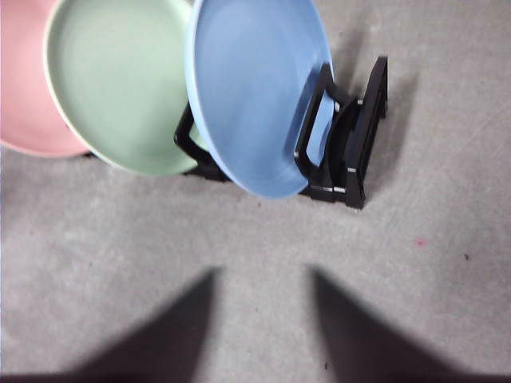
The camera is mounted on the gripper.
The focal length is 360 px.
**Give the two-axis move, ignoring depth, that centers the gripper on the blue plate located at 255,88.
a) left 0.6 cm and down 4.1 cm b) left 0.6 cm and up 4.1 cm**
b)

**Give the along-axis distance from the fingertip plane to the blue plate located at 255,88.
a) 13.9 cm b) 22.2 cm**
b)

